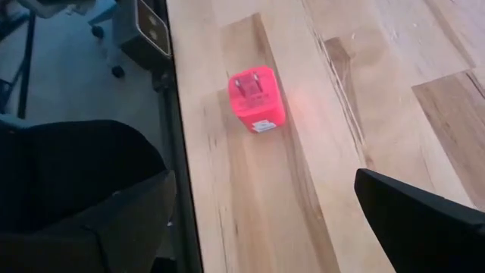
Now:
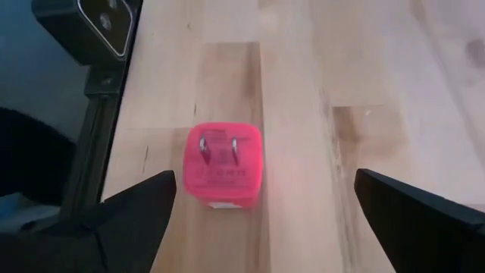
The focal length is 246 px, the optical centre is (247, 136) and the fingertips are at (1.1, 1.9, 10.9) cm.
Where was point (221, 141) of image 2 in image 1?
[249, 81]
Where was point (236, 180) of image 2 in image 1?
[264, 100]
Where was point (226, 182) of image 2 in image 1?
[257, 103]
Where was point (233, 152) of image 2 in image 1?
[257, 84]
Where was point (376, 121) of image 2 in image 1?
[360, 40]
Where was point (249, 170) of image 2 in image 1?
[270, 92]
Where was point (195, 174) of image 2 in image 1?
[238, 105]
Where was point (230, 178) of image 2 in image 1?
[260, 100]
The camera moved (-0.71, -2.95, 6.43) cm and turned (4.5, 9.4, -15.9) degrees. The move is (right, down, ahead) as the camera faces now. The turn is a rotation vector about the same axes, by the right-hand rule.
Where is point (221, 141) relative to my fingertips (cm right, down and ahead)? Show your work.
In image 1: (249, 81)
Lens distortion: small
With the camera's turn undone = (249, 81) rotated by (-4.5, -9.4, 15.9) degrees = (221, 98)
Disparity in y = 98 − 141 = -43 px
Pixels from centre = 98 − 136 = -38 px
Depth = (focal length × move down − pixels from centre × move ahead) / disparity = (246 × (-2.95) − (-38) × 6.43) / (-43) = (-725.7 − (-244.34)) / (-43) = -481.36 / (-43) = 11.2 cm
Right of the camera = (x − centre x) × depth / focal length = (221 − 247) × 11.2 / 246 = -1.2 cm
Down from the camera = (y − centre y) × depth / focal length = (141 − 136) × 11.2 / 246 = 0.2 cm
From the fingertips = (right, down, depth) − fingertips = (-1.2, 0.2, 11.2) − (1.1, 1.9, 10.9) = (-2.3, -1.7, 0.3) cm
Between the fingers? maybe
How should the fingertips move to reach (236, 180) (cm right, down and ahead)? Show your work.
In image 1: (264, 100)
Lens distortion: small
With the camera's turn undone = (264, 100) rotated by (-4.5, -9.4, 15.9) degrees = (231, 120)
Disparity in y = 120 − 180 = -60 px
Pixels from centre = 120 − 136 = -16 px
Depth = (focal length × move down − pixels from centre × move ahead) / disparity = (246 × (-2.95) − (-16) × 6.43) / (-60) = (-725.7 − (-102.88)) / (-60) = -622.82 / (-60) = 10.4 cm
Right of the camera = (x − centre x) × depth / focal length = (236 − 247) × 10.4 / 246 = -0.5 cm
Down from the camera = (y − centre y) × depth / focal length = (180 − 136) × 10.4 / 246 = 1.9 cm
From the fingertips = (right, down, depth) − fingertips = (-0.5, 1.9, 10.4) − (1.1, 1.9, 10.9) = (-1.6, 0.0, -0.5) cm
Between the fingers? yes
